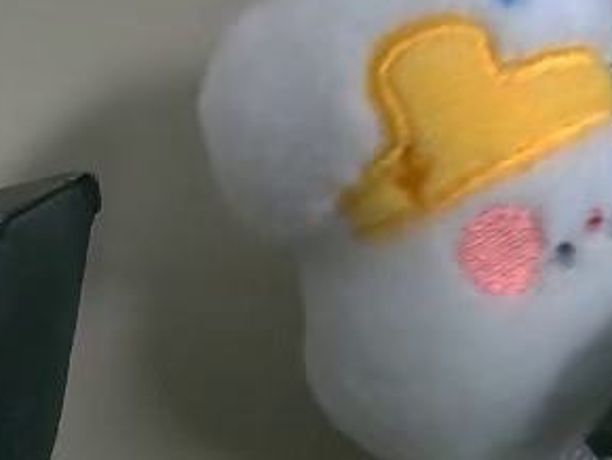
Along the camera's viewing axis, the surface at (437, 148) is 8.1 cm out.
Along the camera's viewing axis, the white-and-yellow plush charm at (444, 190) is 8.1 cm out.
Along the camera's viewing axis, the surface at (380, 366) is 8.7 cm out.
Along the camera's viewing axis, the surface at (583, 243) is 8.5 cm out.
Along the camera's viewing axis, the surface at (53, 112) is 11.0 cm out.
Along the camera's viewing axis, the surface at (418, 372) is 8.5 cm out.
